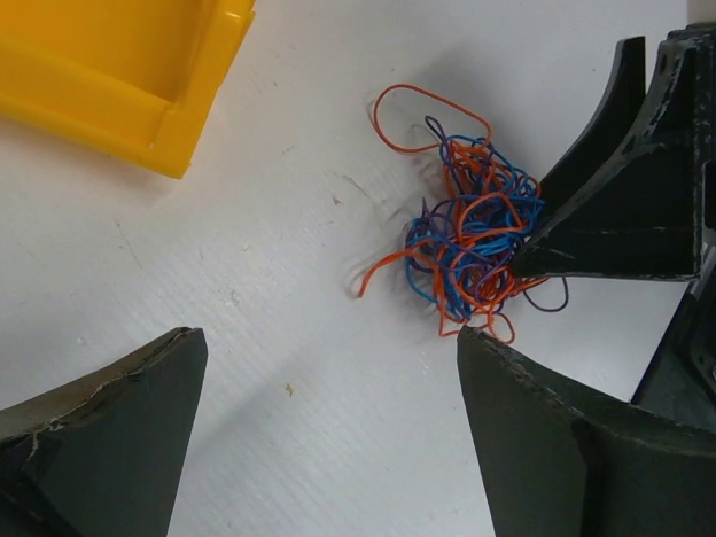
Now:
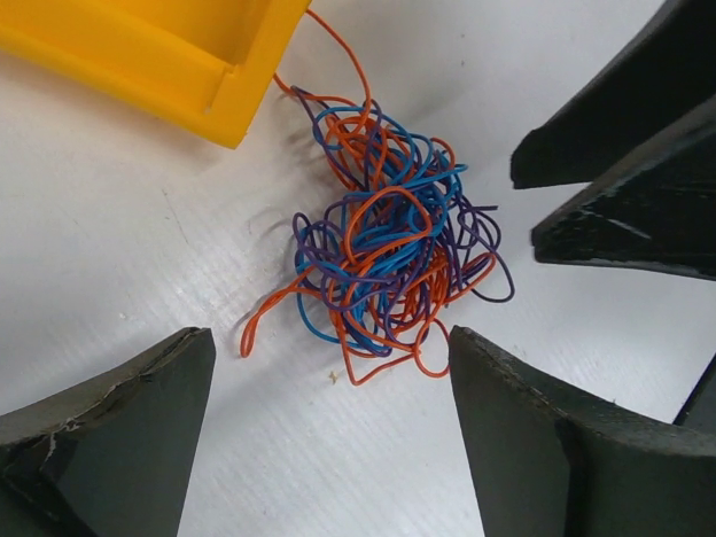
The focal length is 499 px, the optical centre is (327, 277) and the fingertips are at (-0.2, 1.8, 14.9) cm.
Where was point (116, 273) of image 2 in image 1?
[72, 301]
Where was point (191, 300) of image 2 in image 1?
[147, 322]
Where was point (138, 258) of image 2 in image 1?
[94, 286]
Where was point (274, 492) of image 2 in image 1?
[239, 505]
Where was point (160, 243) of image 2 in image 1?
[114, 271]
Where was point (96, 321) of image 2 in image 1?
[54, 347]
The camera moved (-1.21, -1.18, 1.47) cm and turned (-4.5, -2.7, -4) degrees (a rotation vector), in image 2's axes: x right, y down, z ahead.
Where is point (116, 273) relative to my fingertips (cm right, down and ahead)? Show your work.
In image 1: (72, 301)
Lens distortion: small
Without the rotation = (72, 301) rotated by (4.5, 2.7, 4) degrees = (101, 245)
Disparity in y = 245 − 273 = -28 px
Pixels from centre = 245 − 277 = -32 px
Depth = (focal length × move down − pixels from centre × move ahead) ÷ disparity = (499 × (-1.18) − (-32) × 1.47) ÷ (-28) = (-588.82 − (-47.04)) ÷ (-28) = -541.78 ÷ (-28) = 19.3 cm
Right of the camera = (x − centre x) × depth ÷ focal length = (116 − 327) × 19.3 ÷ 499 = -8.2 cm
Down from the camera = (y − centre y) × depth ÷ focal length = (273 − 277) × 19.3 ÷ 499 = -0.2 cm
Offset = (right, down, depth) − fingertips = (-8.2, -0.2, 19.3) − (-0.2, 1.8, 14.9) = (-8.0, -2.0, 4.4) cm
Between the fingers? no
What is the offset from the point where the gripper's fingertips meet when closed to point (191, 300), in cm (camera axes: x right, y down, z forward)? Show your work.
In image 1: (147, 322)
Lens distortion: small
Without the rotation = (147, 322) rotated by (4.5, 2.7, 4) degrees = (172, 271)
Disparity in y = 271 − 300 = -29 px
Pixels from centre = 271 − 277 = -6 px
Depth = (focal length × move down − pixels from centre × move ahead) ÷ disparity = (499 × (-1.18) − (-6) × 1.47) ÷ (-29) = (-588.82 − (-8.82)) ÷ (-29) = -580 ÷ (-29) = 20.0 cm
Right of the camera = (x − centre x) × depth ÷ focal length = (191 − 327) × 20.0 ÷ 499 = -5.5 cm
Down from the camera = (y − centre y) × depth ÷ focal length = (300 − 277) × 20.0 ÷ 499 = 0.9 cm
Offset = (right, down, depth) − fingertips = (-5.5, 0.9, 20.0) − (-0.2, 1.8, 14.9) = (-5.3, -0.9, 5.1) cm
Between the fingers? no
